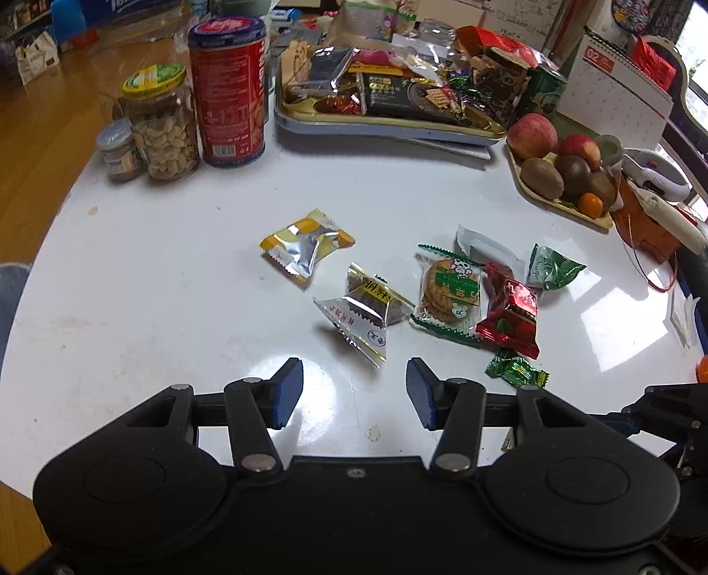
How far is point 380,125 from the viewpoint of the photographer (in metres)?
0.33

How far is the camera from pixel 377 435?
0.717 feet

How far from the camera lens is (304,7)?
1.52 metres

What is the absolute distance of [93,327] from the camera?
215 mm

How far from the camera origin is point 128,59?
0.714 feet

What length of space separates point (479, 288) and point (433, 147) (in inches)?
8.83

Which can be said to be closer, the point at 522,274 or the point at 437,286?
the point at 437,286

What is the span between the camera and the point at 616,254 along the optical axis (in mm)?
378

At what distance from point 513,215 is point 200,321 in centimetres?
35.9

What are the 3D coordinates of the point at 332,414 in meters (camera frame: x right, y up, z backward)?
(-0.018, -0.090, -0.221)

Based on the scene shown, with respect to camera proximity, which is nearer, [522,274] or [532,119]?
[522,274]

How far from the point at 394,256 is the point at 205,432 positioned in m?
0.22

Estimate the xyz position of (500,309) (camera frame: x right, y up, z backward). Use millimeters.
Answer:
(118, -18, -252)

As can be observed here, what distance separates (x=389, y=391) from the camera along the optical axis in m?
0.24

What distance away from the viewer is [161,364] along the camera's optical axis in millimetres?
215

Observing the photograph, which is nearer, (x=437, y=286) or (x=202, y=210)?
(x=437, y=286)

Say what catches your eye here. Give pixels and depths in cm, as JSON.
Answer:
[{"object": "yellow-silver packet", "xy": [305, 245], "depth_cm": 27.0}, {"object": "small jar", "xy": [118, 152], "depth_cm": 26.3}, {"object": "red packet", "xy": [511, 312], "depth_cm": 24.8}, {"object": "white table", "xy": [133, 274], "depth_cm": 24.7}, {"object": "green cracker packet", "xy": [452, 292], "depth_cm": 26.3}, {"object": "full snack tray", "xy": [390, 128], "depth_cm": 34.0}]

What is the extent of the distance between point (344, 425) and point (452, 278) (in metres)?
0.15
